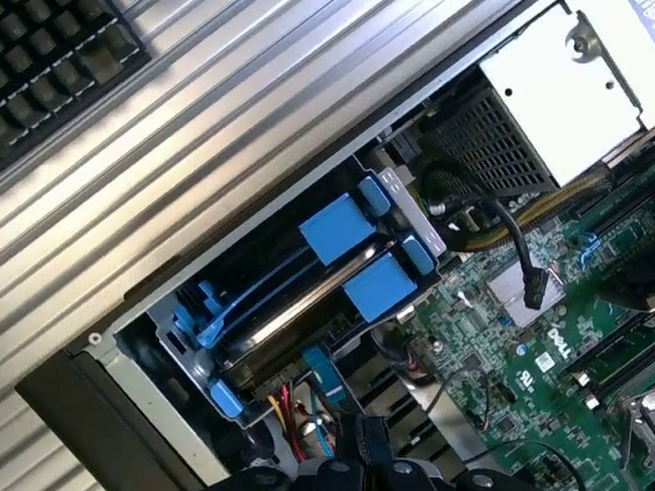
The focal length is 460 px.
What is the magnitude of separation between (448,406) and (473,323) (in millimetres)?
75

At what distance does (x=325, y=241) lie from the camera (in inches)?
7.68

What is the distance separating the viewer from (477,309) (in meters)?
0.344

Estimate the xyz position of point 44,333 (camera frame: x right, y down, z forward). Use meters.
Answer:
(-0.219, 0.068, 0.344)

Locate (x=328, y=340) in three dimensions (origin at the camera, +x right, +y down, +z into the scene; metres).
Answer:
(0.000, 0.043, 0.203)

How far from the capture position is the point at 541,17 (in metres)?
0.187

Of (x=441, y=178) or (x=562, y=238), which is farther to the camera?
(x=562, y=238)

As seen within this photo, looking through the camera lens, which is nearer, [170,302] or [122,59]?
[170,302]

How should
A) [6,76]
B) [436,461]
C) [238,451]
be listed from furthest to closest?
[6,76] → [436,461] → [238,451]

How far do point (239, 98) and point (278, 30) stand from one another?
59 mm

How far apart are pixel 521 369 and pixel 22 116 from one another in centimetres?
40.0

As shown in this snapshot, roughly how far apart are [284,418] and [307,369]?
0.075ft

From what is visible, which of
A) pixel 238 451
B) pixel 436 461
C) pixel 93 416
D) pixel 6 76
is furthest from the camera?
pixel 6 76

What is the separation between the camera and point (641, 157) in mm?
341

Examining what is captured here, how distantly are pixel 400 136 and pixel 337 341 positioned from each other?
0.098m

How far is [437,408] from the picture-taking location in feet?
1.195

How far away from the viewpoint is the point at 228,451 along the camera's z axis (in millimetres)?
196

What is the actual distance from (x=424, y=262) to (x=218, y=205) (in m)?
0.204

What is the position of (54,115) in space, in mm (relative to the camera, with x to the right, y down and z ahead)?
(-191, -91, 317)

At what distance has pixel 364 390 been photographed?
0.868ft

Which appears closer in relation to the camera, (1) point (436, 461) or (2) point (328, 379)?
(2) point (328, 379)

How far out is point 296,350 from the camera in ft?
0.654

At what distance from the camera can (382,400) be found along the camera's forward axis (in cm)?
26.6
